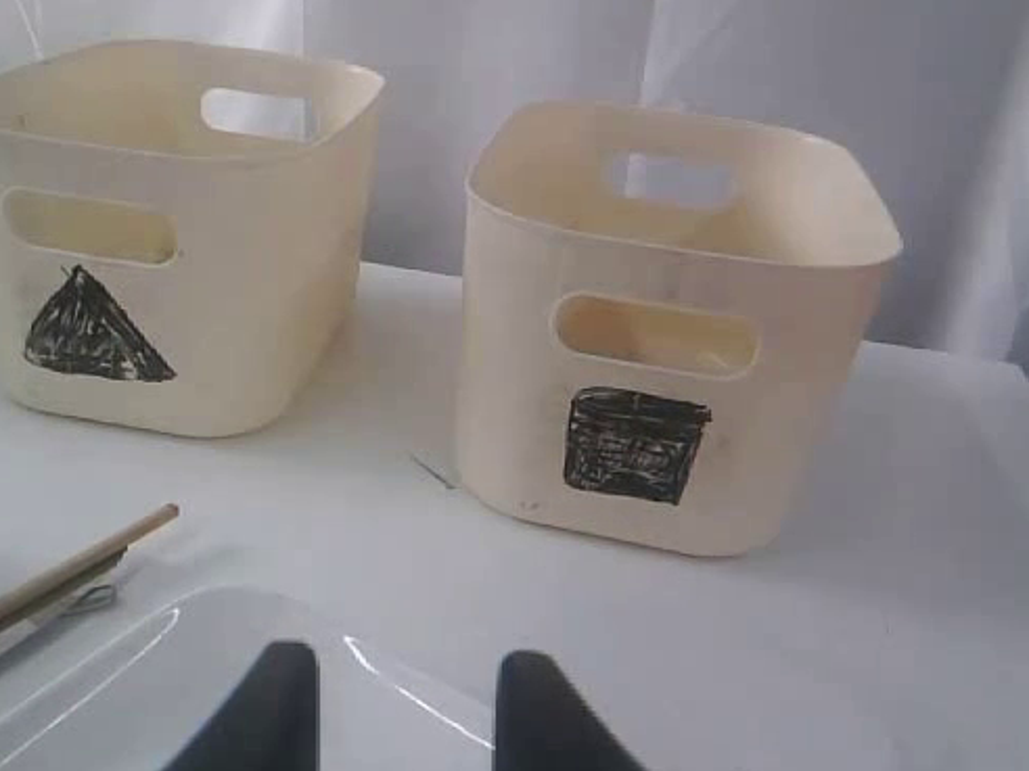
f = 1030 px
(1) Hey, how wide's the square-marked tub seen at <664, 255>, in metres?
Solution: It measures about 0.15 metres.
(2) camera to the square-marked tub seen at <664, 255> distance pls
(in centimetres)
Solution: Depth: 35 centimetres.
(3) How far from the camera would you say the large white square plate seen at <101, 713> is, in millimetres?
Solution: Somewhere near 334 millimetres.
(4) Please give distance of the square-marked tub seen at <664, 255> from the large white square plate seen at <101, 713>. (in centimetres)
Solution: 24 centimetres or so.
